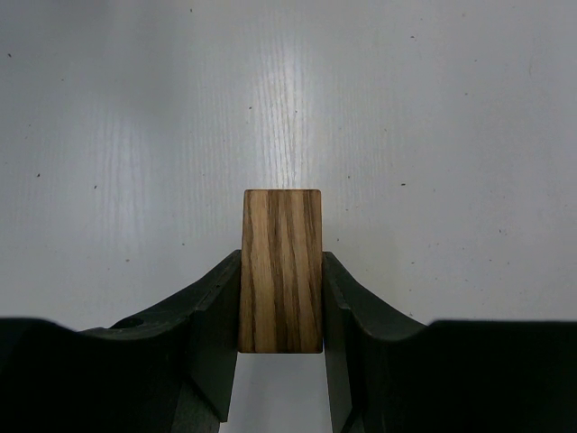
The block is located 0.019 m from the end effector's fingertips.
